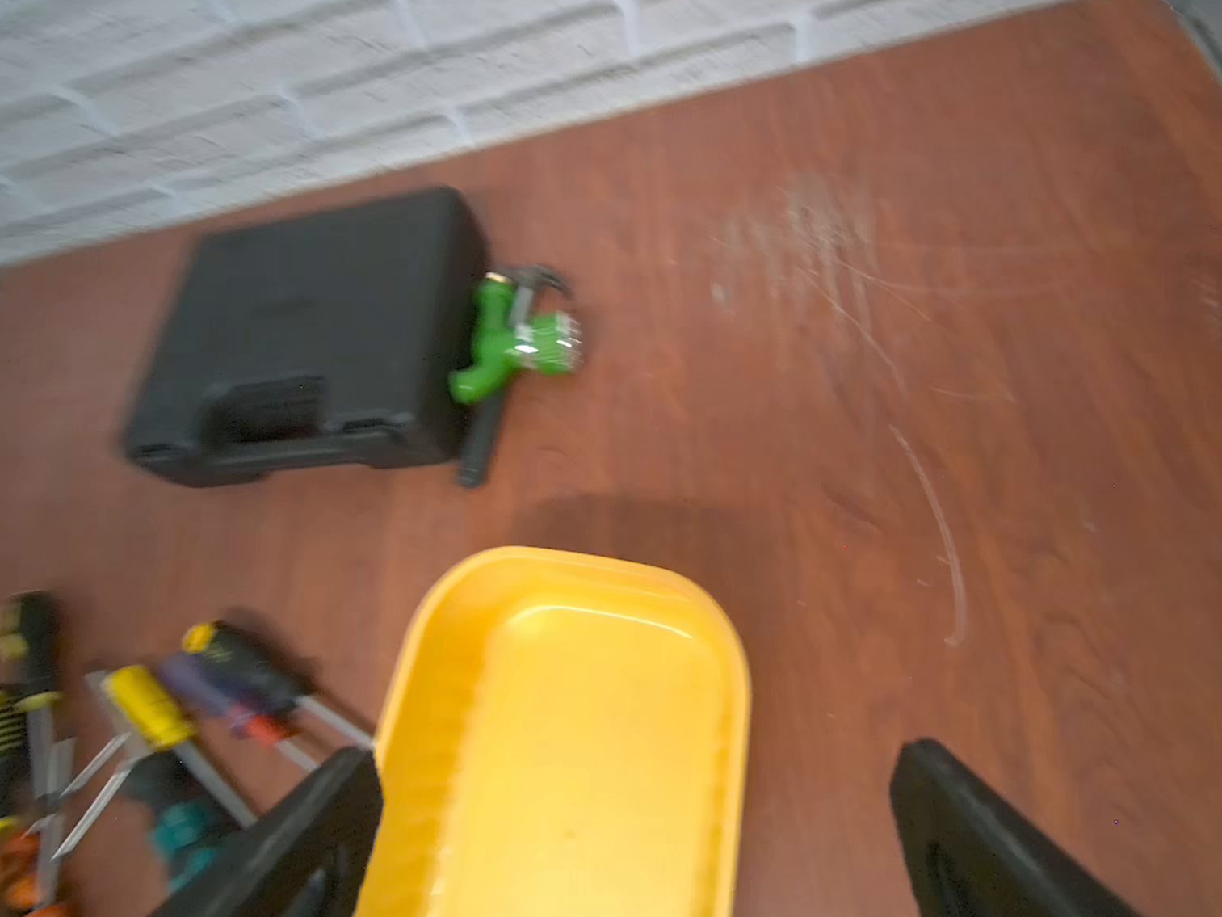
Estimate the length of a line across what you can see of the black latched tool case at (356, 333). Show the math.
Real span ≈ 22.6 cm
Edge pixels: (154, 353), (472, 322)
Apparent span = √((472 - 154)² + (353 - 322)²) = 320 px
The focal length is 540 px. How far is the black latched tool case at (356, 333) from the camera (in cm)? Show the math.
Depth = focal length · real span / apparent span = 540 · 22.6 / 320 = 38.1 cm
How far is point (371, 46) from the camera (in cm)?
44.0
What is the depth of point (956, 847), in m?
0.077
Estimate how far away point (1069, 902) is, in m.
0.061
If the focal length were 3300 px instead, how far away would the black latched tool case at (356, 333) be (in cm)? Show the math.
Depth = focal length · real span / apparent span = 3300 · 22.6 / 320 = 233.1 cm
